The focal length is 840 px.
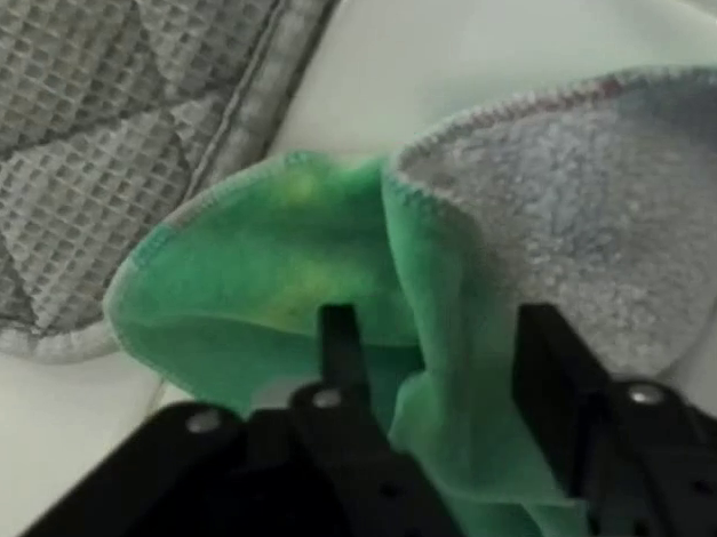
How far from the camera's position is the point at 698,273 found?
6.72 inches

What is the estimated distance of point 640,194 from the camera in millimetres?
163

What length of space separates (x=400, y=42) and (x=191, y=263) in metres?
0.07

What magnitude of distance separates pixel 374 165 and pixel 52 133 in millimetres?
74

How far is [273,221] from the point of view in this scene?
17.2cm

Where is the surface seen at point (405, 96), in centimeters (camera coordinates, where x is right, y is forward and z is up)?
(1.1, 19.4, 4.0)

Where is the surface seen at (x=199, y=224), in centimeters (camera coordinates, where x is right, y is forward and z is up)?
(-3.3, 17.3, 0.9)

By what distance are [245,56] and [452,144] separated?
0.05 meters

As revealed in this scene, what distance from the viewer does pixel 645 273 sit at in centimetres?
16.8

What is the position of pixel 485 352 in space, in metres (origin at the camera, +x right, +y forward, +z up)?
(0.025, 0.169, -0.017)

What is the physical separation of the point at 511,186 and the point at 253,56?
0.06 metres

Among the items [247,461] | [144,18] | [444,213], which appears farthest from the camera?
[144,18]

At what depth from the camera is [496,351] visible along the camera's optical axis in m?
0.17

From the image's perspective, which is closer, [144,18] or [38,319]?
[144,18]

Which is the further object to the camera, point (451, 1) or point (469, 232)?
point (451, 1)

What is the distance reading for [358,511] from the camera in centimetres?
9.4

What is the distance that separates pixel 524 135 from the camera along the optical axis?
0.16 m

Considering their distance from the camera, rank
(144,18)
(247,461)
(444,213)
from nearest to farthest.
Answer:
(247,461) < (444,213) < (144,18)

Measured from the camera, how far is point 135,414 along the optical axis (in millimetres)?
212

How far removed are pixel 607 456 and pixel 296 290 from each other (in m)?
0.07

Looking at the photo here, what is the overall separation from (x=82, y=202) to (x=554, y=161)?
10.4 cm

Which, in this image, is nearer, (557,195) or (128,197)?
(557,195)

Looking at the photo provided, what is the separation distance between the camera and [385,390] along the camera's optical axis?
6.86 inches
